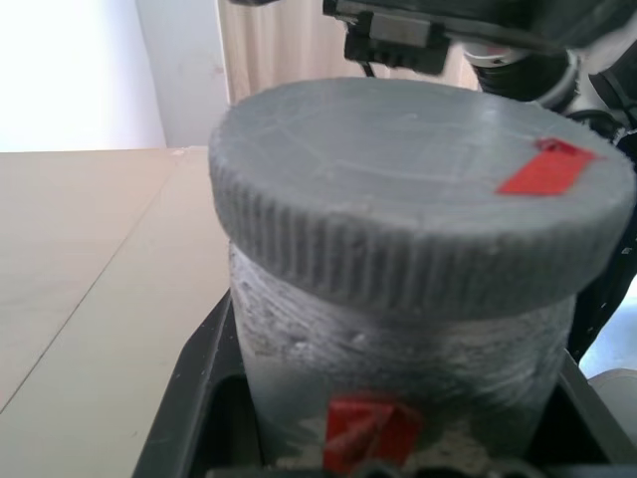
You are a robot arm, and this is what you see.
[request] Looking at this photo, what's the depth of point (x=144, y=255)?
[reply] about 14.5 inches
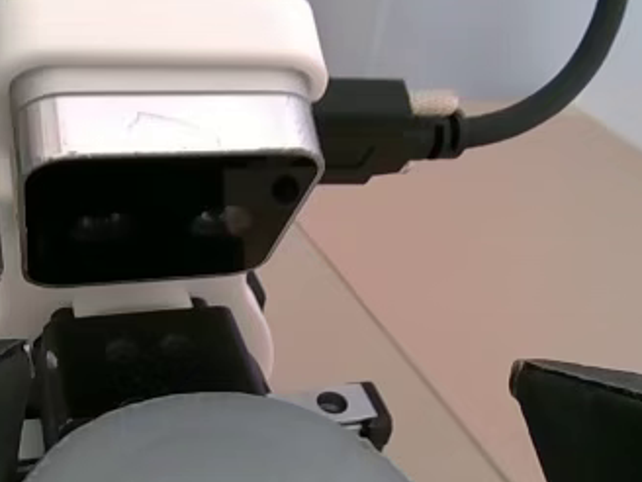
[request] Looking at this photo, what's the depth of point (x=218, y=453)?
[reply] about 3.6 inches
